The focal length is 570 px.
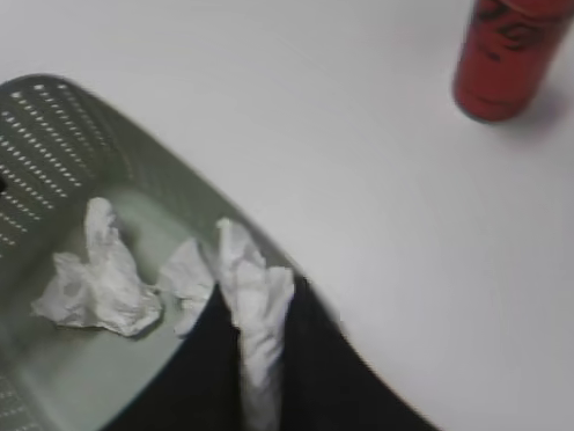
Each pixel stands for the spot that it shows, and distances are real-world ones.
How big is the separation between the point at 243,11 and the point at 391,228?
0.208 m

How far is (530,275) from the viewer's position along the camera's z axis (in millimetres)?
365

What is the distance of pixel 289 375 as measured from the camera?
89mm

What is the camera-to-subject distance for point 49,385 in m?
0.328

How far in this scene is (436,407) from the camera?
346 millimetres

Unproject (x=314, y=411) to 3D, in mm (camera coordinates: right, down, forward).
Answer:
(3, 25, 73)

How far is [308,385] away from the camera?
0.080 meters

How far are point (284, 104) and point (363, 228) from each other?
0.110 metres

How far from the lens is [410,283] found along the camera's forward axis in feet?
1.221

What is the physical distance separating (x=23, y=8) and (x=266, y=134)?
0.802ft

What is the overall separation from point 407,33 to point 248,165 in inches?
6.05

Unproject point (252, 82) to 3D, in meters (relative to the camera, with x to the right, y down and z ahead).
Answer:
(-0.026, -0.100, 0.426)

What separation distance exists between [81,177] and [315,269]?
161mm

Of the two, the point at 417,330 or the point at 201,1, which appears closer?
the point at 417,330

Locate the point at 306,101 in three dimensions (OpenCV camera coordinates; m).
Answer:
(0.014, -0.084, 0.417)

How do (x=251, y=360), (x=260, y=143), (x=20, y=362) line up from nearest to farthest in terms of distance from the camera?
1. (x=251, y=360)
2. (x=20, y=362)
3. (x=260, y=143)

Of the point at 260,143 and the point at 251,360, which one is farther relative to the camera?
the point at 260,143

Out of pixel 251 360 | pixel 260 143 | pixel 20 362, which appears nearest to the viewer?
pixel 251 360

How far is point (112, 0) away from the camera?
46.5 cm

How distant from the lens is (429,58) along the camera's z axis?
16.38 inches

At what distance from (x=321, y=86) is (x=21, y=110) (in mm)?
210

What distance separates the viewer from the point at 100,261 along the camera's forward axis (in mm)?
328

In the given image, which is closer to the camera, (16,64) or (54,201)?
(54,201)
